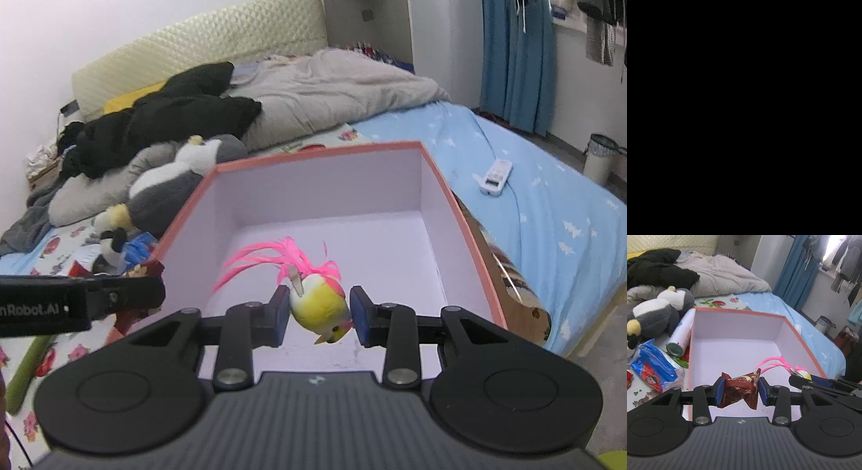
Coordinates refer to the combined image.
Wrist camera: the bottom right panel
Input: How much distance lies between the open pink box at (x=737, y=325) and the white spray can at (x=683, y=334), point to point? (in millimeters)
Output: I'd say 174 millimeters.
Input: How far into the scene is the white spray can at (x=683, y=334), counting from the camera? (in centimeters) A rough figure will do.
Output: Roughly 36 centimeters.
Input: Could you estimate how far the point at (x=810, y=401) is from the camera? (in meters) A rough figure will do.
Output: I'd estimate 0.08 meters.
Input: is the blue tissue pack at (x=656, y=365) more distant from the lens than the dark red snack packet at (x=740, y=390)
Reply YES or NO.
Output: YES
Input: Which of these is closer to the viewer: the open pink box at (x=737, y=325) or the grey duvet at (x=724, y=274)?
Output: That would be the open pink box.
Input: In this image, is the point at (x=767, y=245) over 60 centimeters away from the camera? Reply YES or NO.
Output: YES
